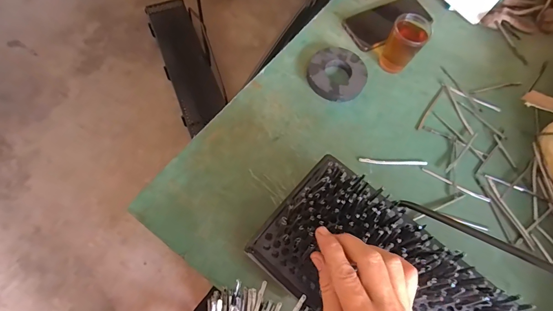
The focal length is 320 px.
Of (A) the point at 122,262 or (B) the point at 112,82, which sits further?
(B) the point at 112,82

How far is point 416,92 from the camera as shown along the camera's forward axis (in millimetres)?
549

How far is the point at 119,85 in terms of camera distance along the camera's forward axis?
1.18 meters

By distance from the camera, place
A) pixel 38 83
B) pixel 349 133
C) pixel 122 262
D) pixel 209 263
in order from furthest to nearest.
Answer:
pixel 38 83
pixel 122 262
pixel 349 133
pixel 209 263

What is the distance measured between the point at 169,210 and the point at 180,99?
78.0 cm

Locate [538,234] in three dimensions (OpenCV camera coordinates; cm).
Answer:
(37.5, 11.4, 46.4)

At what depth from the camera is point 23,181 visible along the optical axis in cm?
105.0

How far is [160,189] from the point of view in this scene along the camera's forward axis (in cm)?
43.4

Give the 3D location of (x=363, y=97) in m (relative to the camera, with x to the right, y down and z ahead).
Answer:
(0.144, -0.096, 0.532)

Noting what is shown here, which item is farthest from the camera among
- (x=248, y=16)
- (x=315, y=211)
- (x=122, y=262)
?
(x=248, y=16)

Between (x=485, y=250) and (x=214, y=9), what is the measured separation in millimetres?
1337

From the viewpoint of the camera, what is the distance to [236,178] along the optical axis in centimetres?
45.6

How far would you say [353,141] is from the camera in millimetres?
498

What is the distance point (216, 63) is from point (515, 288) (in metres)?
1.08

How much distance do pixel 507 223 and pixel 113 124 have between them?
3.743 ft

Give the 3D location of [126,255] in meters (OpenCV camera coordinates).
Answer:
(-0.452, 0.301, 0.973)

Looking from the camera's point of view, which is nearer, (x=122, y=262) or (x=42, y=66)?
(x=122, y=262)

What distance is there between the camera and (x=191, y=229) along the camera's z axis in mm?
421

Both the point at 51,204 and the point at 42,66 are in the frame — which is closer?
the point at 51,204

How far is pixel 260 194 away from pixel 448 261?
0.24m

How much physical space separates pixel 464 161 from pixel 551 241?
0.16 metres

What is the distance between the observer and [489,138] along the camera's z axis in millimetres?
519

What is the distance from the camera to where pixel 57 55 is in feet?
4.05
